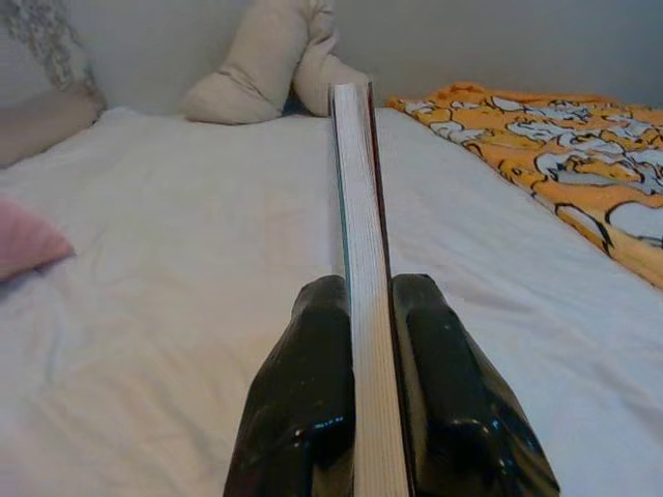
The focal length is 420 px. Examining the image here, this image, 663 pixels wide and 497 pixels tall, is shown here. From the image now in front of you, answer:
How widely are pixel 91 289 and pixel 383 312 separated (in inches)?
14.25

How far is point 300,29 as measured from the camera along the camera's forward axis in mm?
981

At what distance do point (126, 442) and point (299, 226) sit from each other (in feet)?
0.991

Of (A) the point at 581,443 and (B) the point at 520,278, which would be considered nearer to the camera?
(A) the point at 581,443

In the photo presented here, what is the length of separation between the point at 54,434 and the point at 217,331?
0.117m

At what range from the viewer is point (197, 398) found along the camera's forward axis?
26.5 centimetres

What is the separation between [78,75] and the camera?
3.282ft

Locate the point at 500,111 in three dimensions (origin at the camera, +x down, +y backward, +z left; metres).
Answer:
(-0.366, -1.098, -0.433)

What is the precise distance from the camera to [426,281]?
86 millimetres

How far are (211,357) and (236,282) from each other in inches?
4.02

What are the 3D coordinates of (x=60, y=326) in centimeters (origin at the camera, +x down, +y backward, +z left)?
(5.8, -31.9, 21.1)

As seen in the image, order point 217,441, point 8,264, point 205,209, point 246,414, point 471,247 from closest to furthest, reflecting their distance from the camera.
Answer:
point 246,414, point 217,441, point 8,264, point 471,247, point 205,209

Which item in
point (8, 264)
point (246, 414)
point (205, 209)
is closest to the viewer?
point (246, 414)

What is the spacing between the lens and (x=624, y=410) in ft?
0.866

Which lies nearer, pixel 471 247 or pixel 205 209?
pixel 471 247

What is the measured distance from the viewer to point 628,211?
517 mm

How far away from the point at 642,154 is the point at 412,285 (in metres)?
0.870

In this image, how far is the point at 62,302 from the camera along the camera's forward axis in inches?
13.62

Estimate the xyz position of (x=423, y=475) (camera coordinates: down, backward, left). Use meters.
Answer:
(0.032, -0.060, -0.012)

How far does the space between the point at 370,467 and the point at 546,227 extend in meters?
0.499

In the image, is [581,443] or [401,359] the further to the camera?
[581,443]

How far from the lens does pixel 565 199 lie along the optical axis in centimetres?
55.8

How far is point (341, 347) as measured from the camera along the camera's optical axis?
6.7 centimetres
